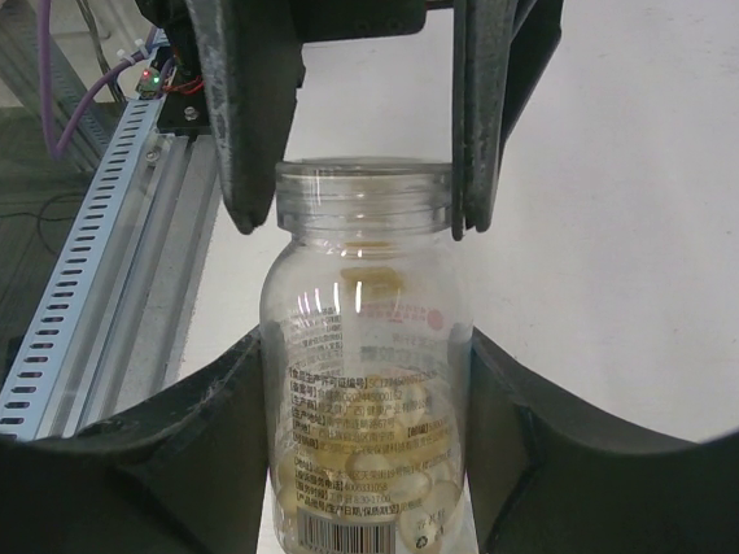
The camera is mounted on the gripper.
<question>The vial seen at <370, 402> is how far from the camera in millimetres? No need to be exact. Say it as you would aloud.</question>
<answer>One hundred five millimetres.</answer>
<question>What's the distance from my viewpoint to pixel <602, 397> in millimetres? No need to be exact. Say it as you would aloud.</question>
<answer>Three hundred twelve millimetres.</answer>
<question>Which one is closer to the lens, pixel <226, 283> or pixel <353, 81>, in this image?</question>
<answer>Pixel <226, 283>.</answer>
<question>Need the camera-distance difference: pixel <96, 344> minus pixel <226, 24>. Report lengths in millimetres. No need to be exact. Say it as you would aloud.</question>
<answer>Two hundred sixty-five millimetres.</answer>
